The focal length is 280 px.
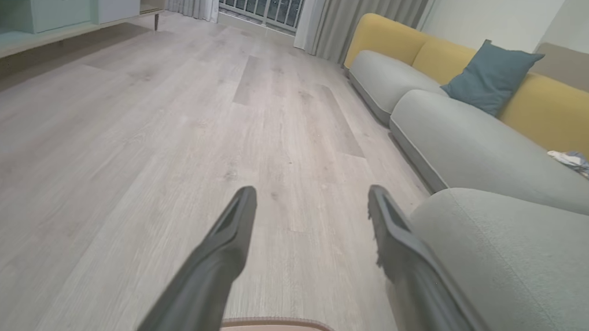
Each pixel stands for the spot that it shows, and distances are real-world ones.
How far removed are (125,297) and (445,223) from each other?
0.677m

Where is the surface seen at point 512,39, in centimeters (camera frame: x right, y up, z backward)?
(167.2, 97.2, -197.3)

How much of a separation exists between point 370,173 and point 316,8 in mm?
2714

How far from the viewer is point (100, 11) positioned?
140.2cm

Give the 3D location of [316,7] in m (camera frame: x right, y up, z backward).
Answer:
(0.258, 1.861, -3.269)

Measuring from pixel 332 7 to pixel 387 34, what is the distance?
998 mm

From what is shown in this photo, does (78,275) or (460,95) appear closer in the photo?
(78,275)

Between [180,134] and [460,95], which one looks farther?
[460,95]

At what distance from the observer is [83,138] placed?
967 mm

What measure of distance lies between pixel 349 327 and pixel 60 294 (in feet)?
1.948

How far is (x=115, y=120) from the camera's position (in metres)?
1.105

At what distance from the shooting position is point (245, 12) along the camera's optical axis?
11.308 ft

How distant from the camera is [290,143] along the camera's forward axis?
4.410 ft

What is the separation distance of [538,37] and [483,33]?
57.3 cm

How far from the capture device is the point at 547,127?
1.315m

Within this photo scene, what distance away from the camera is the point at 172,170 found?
0.956 m

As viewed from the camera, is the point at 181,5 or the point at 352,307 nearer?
the point at 352,307

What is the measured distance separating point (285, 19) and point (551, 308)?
378.4cm

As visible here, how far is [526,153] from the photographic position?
40.85 inches

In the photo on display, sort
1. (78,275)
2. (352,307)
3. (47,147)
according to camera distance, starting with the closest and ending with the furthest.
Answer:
(78,275)
(352,307)
(47,147)

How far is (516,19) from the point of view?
1.966m

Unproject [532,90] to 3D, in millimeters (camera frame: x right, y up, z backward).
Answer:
(1330, 420, -1441)

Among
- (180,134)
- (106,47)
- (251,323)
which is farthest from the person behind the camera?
(106,47)
